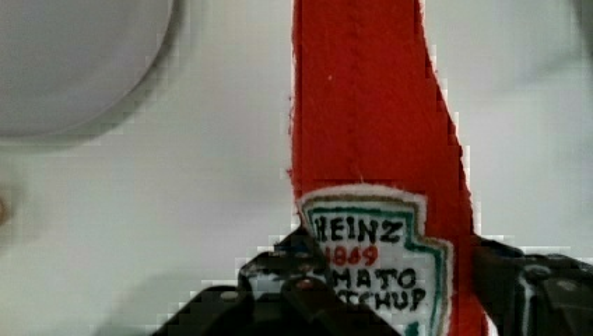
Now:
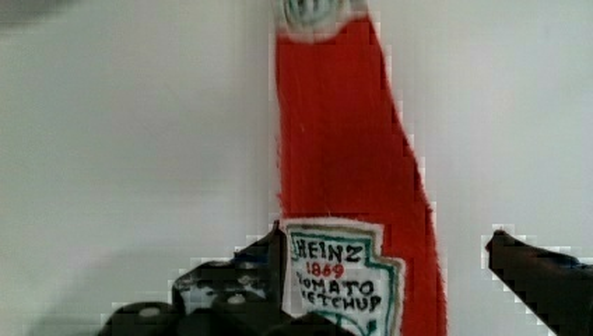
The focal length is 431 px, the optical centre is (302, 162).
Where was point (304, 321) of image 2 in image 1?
on the gripper
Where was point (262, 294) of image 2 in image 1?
on the gripper
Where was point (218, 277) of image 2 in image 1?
on the gripper
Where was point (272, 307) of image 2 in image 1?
on the gripper
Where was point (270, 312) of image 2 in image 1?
on the gripper
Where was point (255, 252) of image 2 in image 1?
on the gripper
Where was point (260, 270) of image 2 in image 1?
on the gripper
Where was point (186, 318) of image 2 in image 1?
on the gripper
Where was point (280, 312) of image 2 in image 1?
on the gripper
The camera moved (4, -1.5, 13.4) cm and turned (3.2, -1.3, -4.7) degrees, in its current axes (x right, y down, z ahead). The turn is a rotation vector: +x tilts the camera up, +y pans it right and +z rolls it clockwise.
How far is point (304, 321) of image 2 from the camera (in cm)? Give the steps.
Match in image 1: it moves with the camera, so can't triangulate
Depth ≈ 8.6 cm
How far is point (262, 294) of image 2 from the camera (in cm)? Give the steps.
Match in image 1: it moves with the camera, so can't triangulate
Depth ≈ 10.8 cm
